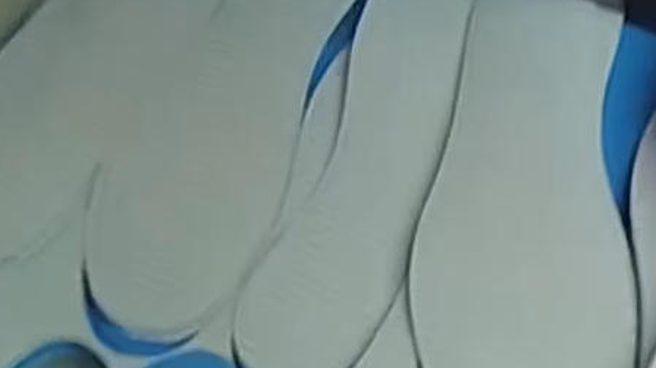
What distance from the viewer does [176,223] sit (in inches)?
19.63

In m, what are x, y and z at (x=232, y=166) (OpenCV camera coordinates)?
(-0.051, -0.009, 0.522)

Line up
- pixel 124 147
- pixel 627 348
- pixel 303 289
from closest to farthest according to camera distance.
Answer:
pixel 627 348, pixel 303 289, pixel 124 147

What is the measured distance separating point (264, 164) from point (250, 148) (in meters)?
0.012

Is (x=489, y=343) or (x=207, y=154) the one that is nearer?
(x=489, y=343)

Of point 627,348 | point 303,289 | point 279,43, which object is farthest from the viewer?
point 279,43

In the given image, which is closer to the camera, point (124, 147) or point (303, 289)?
point (303, 289)

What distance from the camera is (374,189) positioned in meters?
0.460

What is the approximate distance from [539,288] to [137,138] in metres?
0.214

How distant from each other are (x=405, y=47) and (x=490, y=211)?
104 mm

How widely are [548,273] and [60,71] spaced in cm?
25.5

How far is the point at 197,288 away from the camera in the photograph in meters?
0.494

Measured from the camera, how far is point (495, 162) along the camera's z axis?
463mm

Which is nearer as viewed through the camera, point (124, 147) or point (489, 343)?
point (489, 343)

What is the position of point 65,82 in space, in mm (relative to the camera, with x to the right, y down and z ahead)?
(-129, -50, 483)

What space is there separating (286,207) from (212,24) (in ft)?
0.411

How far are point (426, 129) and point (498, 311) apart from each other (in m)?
0.102

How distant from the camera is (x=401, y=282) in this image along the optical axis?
0.436 meters

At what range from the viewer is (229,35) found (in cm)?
53.2

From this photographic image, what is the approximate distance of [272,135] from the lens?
0.537 metres

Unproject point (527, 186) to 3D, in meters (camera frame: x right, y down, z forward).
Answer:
(0.094, 0.001, 0.453)

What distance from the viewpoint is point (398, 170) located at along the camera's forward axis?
0.464 metres

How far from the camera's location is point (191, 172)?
508 millimetres
